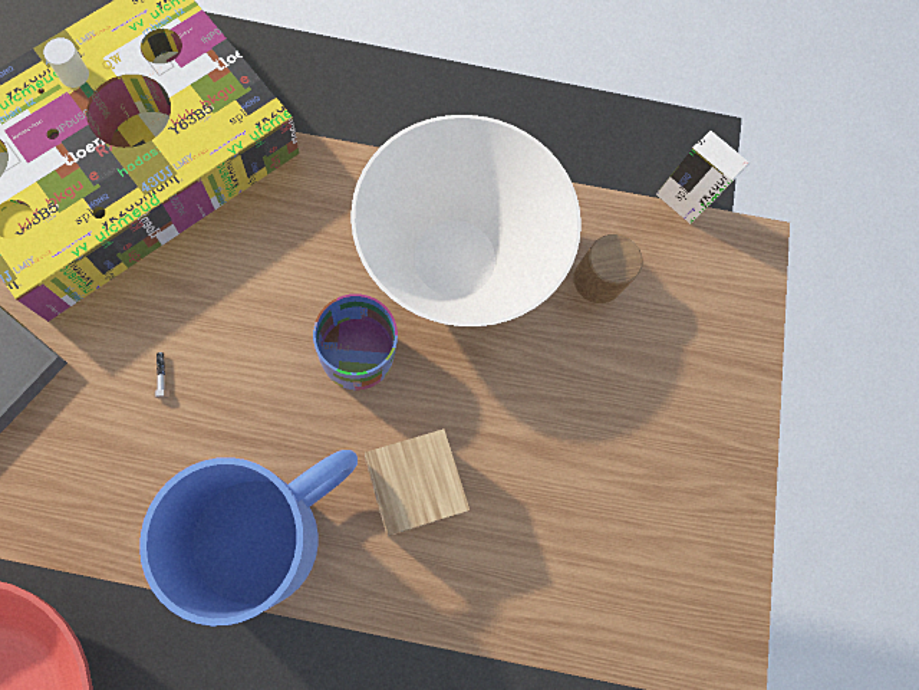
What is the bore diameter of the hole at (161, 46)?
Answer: 26mm
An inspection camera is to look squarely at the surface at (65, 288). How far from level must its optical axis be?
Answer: 0°
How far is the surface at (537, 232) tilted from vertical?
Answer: 31°
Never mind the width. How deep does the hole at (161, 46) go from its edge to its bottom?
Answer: 22mm
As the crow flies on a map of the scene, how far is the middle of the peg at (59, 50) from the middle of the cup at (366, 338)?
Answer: 239mm
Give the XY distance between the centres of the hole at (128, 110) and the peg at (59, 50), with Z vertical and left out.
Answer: 43mm
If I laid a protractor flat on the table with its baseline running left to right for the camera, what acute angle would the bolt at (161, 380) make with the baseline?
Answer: 82°
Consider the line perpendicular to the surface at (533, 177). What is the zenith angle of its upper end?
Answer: 61°
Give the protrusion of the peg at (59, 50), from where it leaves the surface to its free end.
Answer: 23mm
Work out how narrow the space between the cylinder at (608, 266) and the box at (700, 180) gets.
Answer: 57mm
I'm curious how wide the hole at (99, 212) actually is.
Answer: 8mm
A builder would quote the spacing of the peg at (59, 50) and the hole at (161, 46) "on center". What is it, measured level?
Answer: 55mm
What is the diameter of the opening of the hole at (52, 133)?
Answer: 7mm
